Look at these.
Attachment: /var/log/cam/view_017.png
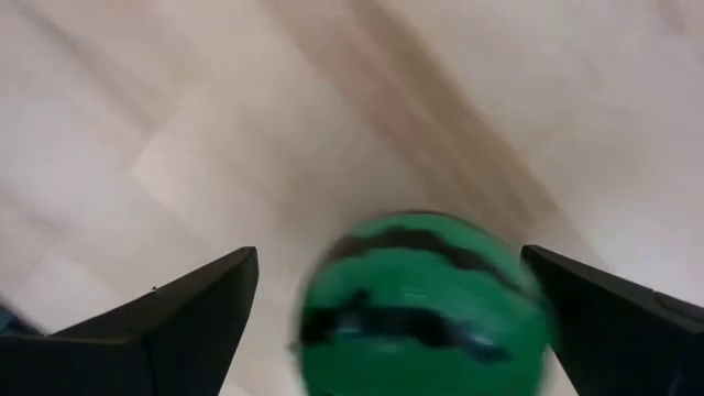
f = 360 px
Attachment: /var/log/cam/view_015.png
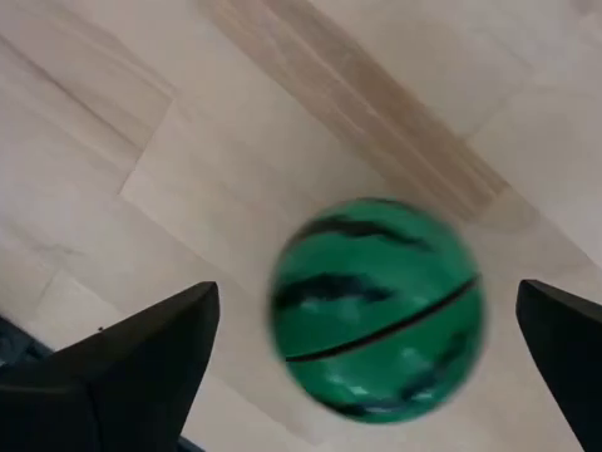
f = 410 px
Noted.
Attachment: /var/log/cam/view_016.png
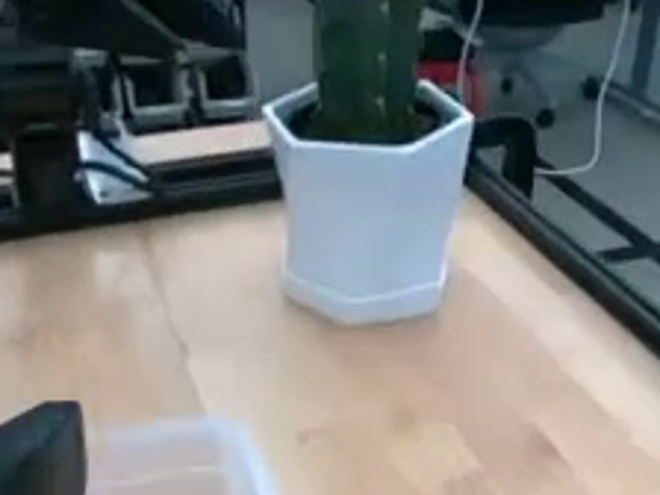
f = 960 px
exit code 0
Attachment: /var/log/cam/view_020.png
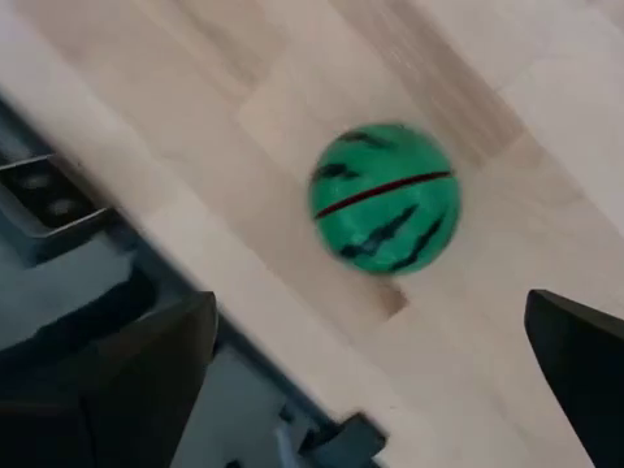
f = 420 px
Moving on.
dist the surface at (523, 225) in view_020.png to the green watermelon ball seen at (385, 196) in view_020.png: 3.4in
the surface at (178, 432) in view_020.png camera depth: 3.4in
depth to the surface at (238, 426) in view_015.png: 7.4in
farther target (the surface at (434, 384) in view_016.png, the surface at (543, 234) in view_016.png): the surface at (543, 234) in view_016.png
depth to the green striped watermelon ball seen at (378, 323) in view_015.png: 3.8in
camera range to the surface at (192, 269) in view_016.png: 29.2in
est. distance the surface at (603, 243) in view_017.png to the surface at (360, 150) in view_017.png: 3.1in
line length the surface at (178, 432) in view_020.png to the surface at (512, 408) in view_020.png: 7.8in
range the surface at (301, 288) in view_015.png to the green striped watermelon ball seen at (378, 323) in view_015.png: 0.8in
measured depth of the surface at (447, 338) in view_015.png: 3.8in
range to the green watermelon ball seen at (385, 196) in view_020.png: 5.6in
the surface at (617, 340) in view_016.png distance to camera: 26.1in
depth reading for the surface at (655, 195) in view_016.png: 112.7in
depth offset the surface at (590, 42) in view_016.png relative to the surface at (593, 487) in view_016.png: 124.3in
